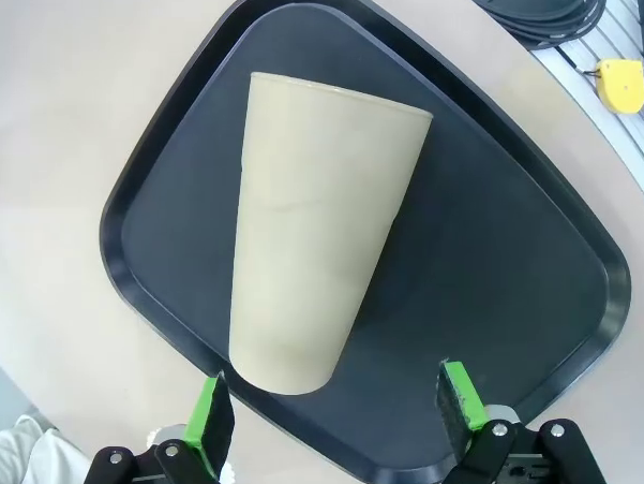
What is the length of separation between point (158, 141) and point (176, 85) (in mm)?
39

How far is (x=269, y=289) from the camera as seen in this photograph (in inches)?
6.88

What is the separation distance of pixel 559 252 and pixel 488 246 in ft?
0.169

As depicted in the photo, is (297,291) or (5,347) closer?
(297,291)

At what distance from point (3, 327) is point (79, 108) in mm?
276

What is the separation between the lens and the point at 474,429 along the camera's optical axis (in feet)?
0.307

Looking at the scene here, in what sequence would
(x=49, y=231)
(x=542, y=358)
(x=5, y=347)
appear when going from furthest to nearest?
(x=5, y=347) > (x=49, y=231) > (x=542, y=358)

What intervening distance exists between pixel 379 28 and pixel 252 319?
0.567ft

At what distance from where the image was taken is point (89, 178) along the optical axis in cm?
25.6

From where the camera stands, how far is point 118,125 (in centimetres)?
24.1

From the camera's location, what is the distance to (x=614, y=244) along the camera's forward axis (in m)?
0.201

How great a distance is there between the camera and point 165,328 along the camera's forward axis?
265 millimetres

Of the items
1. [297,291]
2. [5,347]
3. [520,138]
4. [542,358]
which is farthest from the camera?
[5,347]

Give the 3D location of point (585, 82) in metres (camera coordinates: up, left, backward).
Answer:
(0.163, -0.270, -0.308)

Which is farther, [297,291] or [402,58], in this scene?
[402,58]

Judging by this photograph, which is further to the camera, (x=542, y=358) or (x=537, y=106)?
(x=542, y=358)

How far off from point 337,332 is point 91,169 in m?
0.216

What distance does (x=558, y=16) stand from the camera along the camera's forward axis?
0.282 m

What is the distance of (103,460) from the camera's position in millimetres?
81

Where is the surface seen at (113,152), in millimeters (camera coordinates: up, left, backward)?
(64, 151, -247)

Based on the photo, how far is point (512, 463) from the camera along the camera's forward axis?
0.084 m

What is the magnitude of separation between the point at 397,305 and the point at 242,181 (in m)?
0.130

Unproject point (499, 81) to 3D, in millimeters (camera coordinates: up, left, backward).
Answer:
(93, -103, -196)
